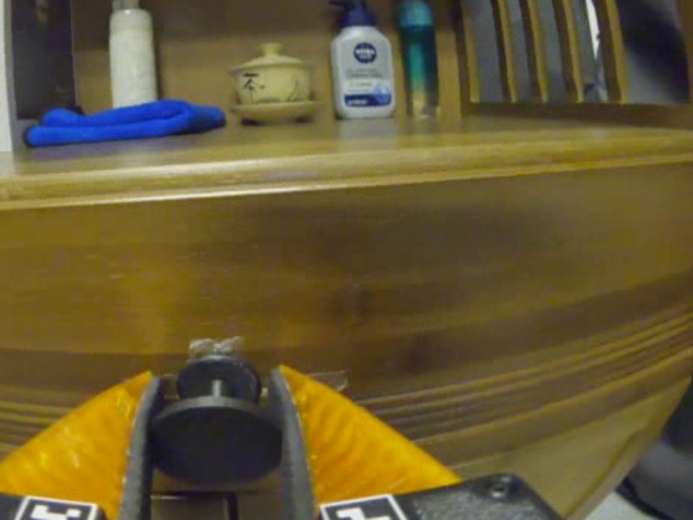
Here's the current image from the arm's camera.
Question: Along the camera's viewing axis, how much farther is the small lidded ceramic pot seen at (x=273, y=81) than the blue cloth seen at (x=125, y=122)? (Unit: inches)
Answer: around 3.1 in

Question: Estimate depth: the white pump bottle seen at (x=132, y=40). (Unit: inches)
Answer: around 14.0 in

Question: 10 in: is the round dark knob seen at (x=215, y=431) farther than that from the camera? Yes or no?
Answer: no

Question: Which is further into the scene, the teal bottle seen at (x=417, y=40) or point (x=516, y=312)?
Answer: the teal bottle seen at (x=417, y=40)

Question: Say the depth of the white-and-blue lotion bottle seen at (x=361, y=62). (Unit: inches)
Answer: around 16.6 in

Question: closer to camera: point (x=381, y=82) or point (x=16, y=501)?
Answer: point (x=16, y=501)

